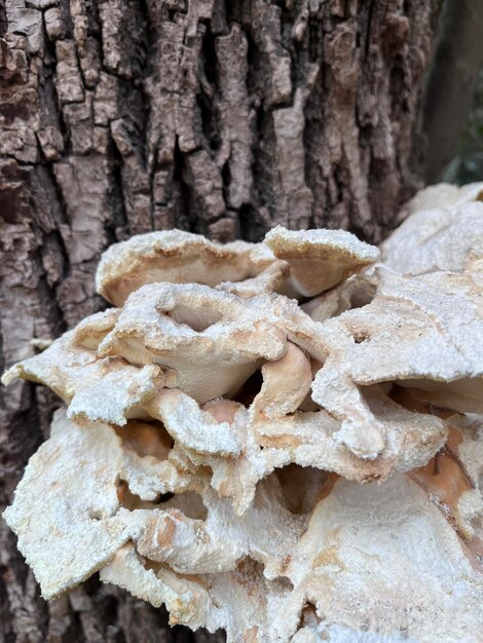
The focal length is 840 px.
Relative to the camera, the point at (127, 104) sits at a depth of 54.1 centimetres.
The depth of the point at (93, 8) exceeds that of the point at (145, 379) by 10.2 centimetres.
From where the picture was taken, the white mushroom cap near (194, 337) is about 41.6 centimetres away.
